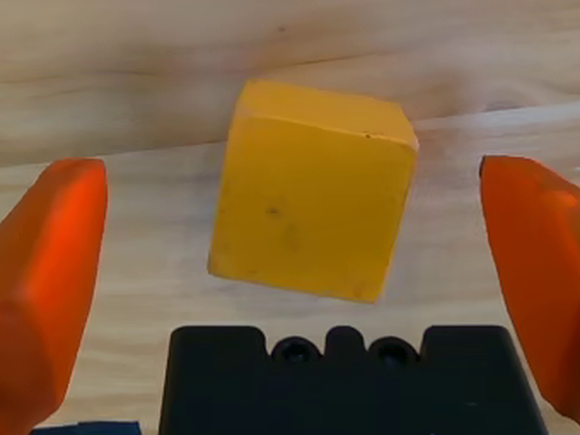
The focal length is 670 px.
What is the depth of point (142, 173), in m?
0.186
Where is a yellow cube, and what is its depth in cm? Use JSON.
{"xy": [314, 186], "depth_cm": 14.3}
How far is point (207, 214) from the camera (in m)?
0.189
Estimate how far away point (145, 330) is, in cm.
20.0
